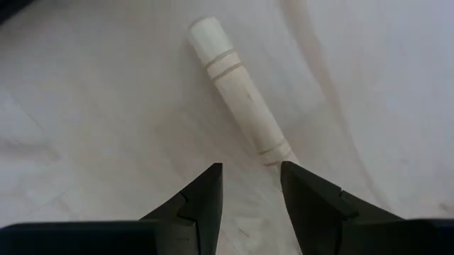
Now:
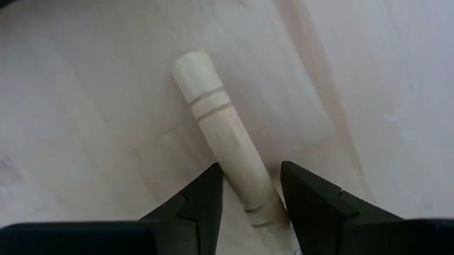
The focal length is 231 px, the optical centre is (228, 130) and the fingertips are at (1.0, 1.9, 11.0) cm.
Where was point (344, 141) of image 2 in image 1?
[335, 110]
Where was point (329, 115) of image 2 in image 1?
[321, 87]
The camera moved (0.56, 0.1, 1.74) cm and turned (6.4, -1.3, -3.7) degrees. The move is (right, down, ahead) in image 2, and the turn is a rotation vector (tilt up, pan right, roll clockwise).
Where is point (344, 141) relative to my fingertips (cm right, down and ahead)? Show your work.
Same point in image 1: (335, 110)
Lens distortion: small
Corrected for the turn = (335, 110) rotated by (-6.4, 1.3, 3.7) degrees = (341, 143)
Parallax in x = 341 - 344 = -3 px, too small to triangulate
Depth by eye ≈ 11.7 cm
Right of the camera = (x - centre x) × depth / focal length = (344 - 228) × 11.7 / 231 = 5.9 cm
Down from the camera = (y - centre y) × depth / focal length = (141 - 130) × 11.7 / 231 = 0.6 cm
Offset = (right, down, depth) - fingertips = (5.9, 0.6, 11.7) - (1.0, 1.9, 11.0) = (4.9, -1.3, 0.7) cm
Between the fingers? maybe
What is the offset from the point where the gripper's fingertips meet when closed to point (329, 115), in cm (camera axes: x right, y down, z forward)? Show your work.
Same point in image 1: (321, 87)
Lens distortion: small
Corrected for the turn = (321, 87) rotated by (-6.4, 1.3, 3.7) degrees = (328, 119)
Parallax in y = 119 - 115 = 4 px, too small to triangulate
Depth by eye ≈ 11.5 cm
Right of the camera = (x - centre x) × depth / focal length = (329 - 228) × 11.5 / 231 = 5.0 cm
Down from the camera = (y - centre y) × depth / focal length = (115 - 130) × 11.5 / 231 = -0.7 cm
Offset = (right, down, depth) - fingertips = (5.0, -0.7, 11.5) - (1.0, 1.9, 11.0) = (4.0, -2.6, 0.5) cm
Between the fingers? no
